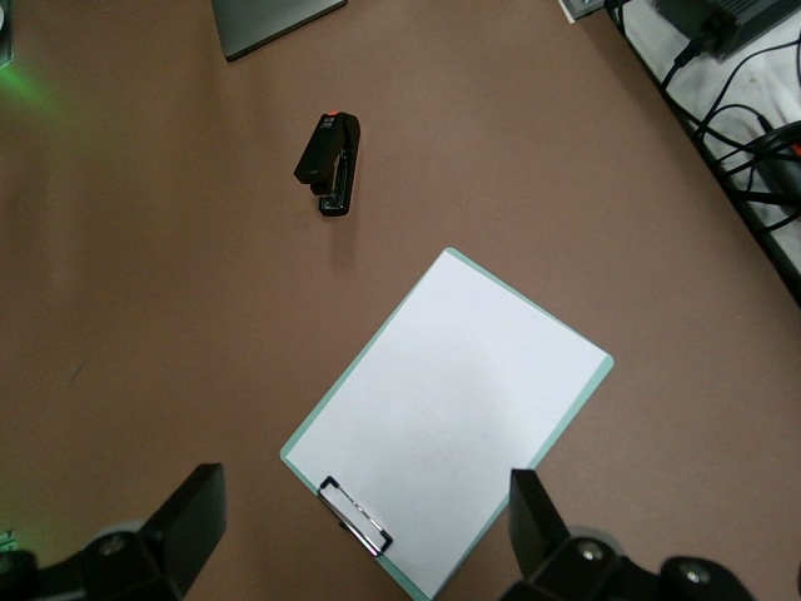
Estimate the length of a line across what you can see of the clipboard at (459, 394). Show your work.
Real span ≈ 30.6 cm
Edge pixels: (351, 531), (533, 303)
Apparent span = sqrt((533 - 351)^2 + (531 - 303)^2) = 292 px
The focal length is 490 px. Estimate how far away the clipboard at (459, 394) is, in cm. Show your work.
Distance = focal length * real span / apparent span = 490 * 30.6 / 292 = 51.3 cm
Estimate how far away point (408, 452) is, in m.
0.510
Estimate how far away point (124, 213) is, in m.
0.719
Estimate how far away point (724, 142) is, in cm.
52.5
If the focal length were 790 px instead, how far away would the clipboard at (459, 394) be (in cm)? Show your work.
Distance = focal length * real span / apparent span = 790 * 30.6 / 292 = 82.8 cm
